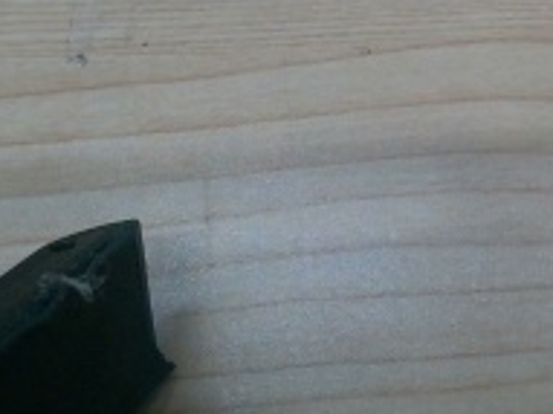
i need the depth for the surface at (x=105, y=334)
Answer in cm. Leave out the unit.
7.9
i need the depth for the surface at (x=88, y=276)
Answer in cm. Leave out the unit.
7.8
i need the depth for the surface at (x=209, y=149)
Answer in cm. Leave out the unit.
12.0
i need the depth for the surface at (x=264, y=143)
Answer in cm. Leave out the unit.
11.9
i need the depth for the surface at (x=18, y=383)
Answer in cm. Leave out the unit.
6.7
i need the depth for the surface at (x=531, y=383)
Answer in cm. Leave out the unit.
9.1
